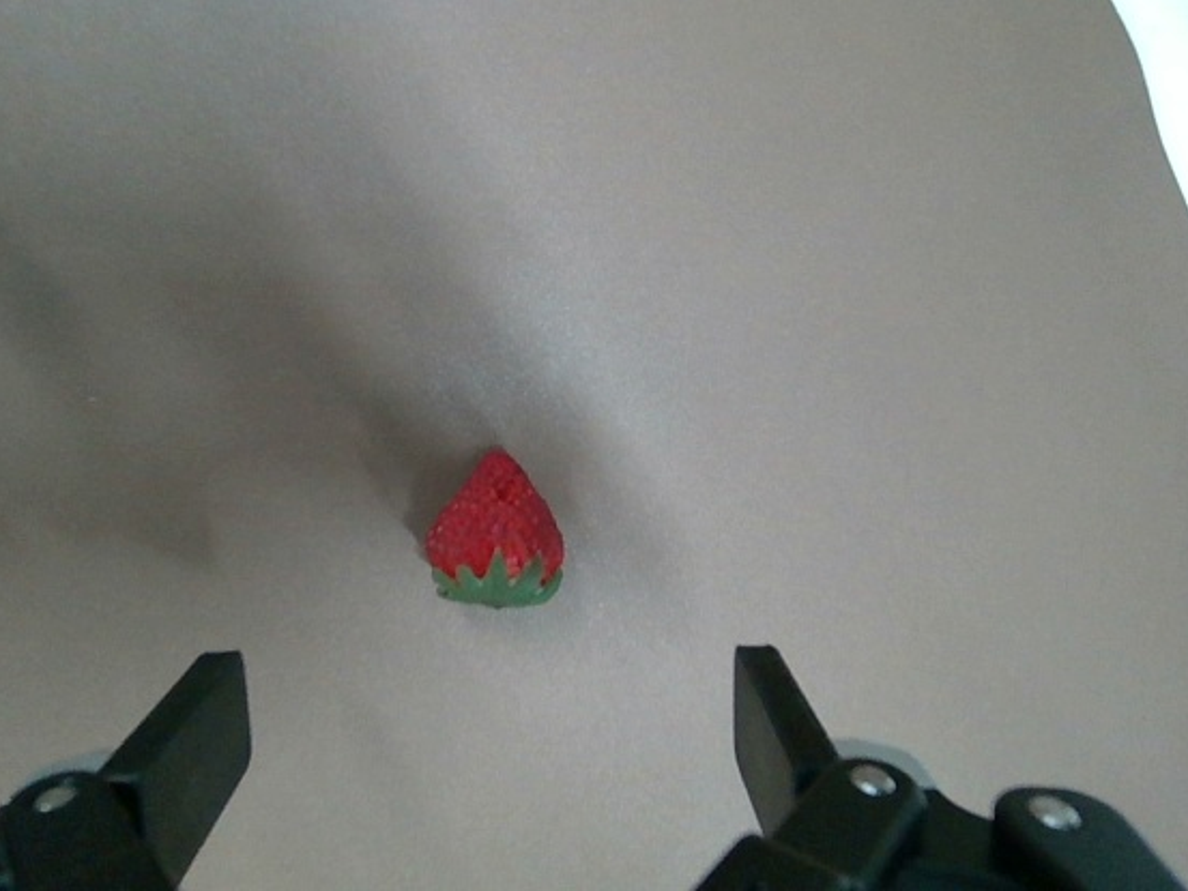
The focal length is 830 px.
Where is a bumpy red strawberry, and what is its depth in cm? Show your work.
Location: (495, 548)
Edge pixels: (449, 505), (557, 587)
Size in pixels = √((557 - 449)² + (587 - 505)²) = 136 px
True size ≈ 3.0 cm
Distance = focal length × true size / size in pixels = 830 × 3.0 / 136 = 18.3 cm
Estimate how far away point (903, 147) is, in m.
0.218
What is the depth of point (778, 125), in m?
0.211
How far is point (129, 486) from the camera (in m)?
0.186
